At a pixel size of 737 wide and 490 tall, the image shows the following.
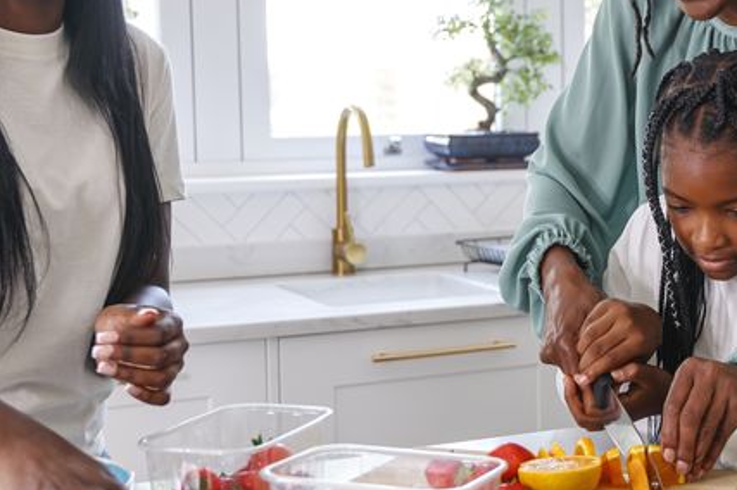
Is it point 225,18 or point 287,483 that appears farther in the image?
point 225,18

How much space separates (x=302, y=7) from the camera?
3550mm

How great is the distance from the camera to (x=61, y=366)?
4.93ft

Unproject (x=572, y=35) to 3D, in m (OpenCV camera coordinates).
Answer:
(0.58, -0.60, 3.81)

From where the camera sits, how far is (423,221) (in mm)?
3528

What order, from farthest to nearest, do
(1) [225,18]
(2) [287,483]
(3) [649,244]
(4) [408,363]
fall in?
1. (1) [225,18]
2. (4) [408,363]
3. (3) [649,244]
4. (2) [287,483]

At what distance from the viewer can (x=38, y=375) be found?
1.49m

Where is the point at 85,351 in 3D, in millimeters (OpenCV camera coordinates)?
(-303, 114, 1515)

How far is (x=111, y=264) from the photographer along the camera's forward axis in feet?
5.02

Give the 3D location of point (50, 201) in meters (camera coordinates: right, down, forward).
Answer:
(-0.33, -0.05, 1.48)

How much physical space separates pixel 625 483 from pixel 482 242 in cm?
223

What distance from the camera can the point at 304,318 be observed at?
275cm

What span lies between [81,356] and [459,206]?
2118mm

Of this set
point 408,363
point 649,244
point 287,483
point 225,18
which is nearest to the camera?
point 287,483

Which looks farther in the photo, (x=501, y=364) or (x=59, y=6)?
(x=501, y=364)

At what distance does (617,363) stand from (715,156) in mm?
226

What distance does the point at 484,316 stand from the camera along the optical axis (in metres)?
2.92

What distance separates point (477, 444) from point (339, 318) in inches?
48.7

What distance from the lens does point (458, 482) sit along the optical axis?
115 centimetres

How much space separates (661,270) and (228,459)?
0.55 m

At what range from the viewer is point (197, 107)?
136 inches

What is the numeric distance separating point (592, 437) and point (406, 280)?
1878mm

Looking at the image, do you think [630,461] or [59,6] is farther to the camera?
[59,6]
